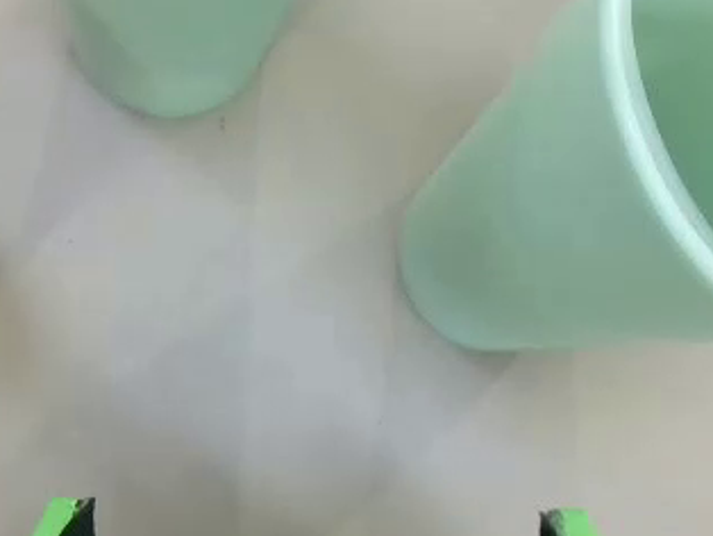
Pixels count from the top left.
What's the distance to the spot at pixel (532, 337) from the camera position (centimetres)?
21.6 cm
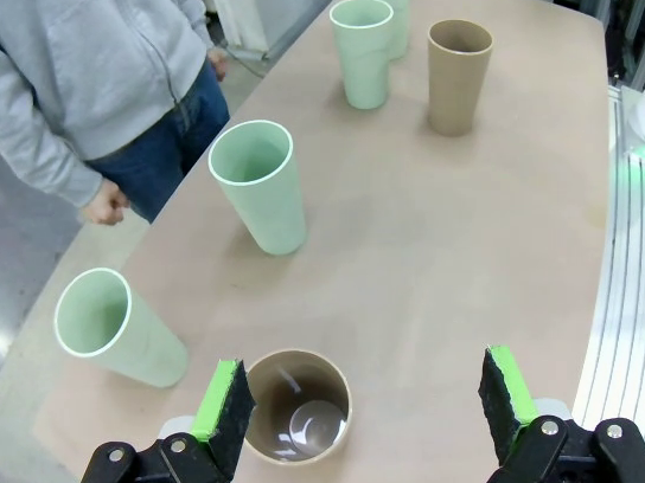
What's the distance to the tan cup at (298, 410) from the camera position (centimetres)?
42.3 cm
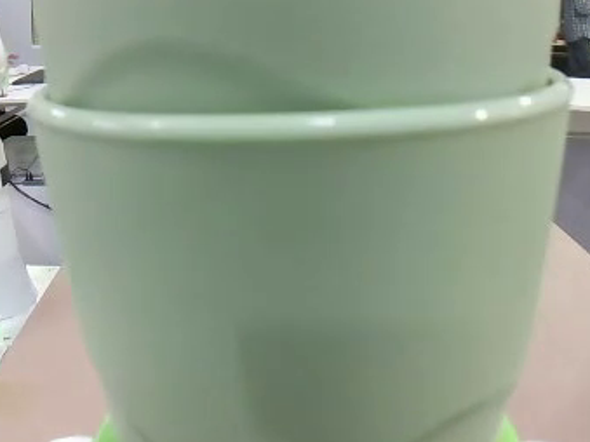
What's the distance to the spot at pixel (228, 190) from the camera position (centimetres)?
6.1 cm
